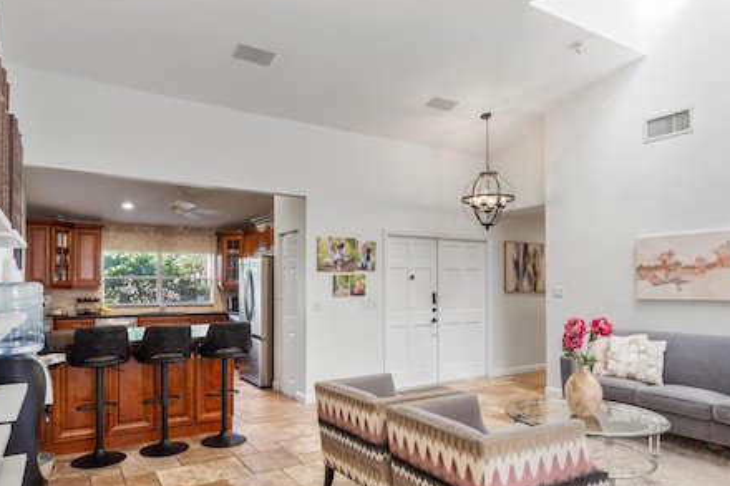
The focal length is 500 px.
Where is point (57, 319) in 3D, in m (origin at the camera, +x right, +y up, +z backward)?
(-4.45, -1.11, -7.02)

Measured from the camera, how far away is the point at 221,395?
14.0ft

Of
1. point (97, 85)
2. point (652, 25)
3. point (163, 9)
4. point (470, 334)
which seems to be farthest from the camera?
point (470, 334)

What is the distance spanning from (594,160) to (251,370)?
507cm

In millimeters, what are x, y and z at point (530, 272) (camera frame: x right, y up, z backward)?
(2514, -475, -7700)

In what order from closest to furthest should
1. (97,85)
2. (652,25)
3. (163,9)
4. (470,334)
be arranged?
(163,9), (97,85), (652,25), (470,334)

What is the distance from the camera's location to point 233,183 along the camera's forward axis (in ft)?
16.7

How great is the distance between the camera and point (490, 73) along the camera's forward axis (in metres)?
5.26

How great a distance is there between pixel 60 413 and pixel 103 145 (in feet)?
7.54

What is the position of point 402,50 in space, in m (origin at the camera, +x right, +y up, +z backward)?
(0.33, 1.73, -4.67)

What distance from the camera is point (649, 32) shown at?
5.36m

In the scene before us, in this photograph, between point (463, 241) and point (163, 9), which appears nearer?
point (163, 9)

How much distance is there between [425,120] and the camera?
6.01m

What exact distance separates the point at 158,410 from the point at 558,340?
14.5 feet

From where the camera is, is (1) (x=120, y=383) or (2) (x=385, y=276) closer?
(1) (x=120, y=383)

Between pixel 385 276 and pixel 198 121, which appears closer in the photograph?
pixel 198 121

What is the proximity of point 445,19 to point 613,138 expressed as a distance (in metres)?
2.52

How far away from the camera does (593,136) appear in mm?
5790

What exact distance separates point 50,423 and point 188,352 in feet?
3.86

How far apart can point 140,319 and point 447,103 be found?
5.58 metres

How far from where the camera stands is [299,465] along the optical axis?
3.68 metres

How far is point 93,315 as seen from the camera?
748 cm

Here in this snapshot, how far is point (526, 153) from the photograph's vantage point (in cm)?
676
